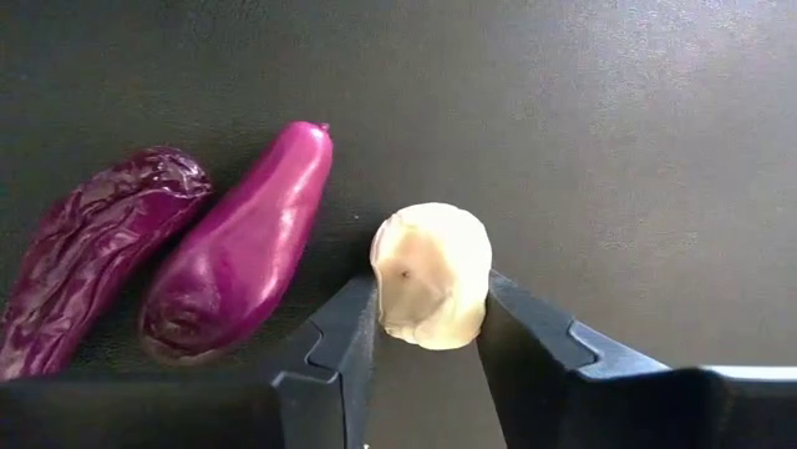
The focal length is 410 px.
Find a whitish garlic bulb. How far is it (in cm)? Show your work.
Pixel: (430, 245)
Endpoints: (430, 203), (430, 348)
Span in pixels = 348 - 203 = 145 px
Physical span ≈ 3.5 cm
Depth = focal length · physical span / span in pixels = 410 · 3.5 / 145 = 9.9 cm
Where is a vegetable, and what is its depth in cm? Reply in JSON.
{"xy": [131, 206], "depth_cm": 8.6}
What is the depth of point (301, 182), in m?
0.096
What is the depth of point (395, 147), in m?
0.125
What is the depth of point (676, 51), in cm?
15.1
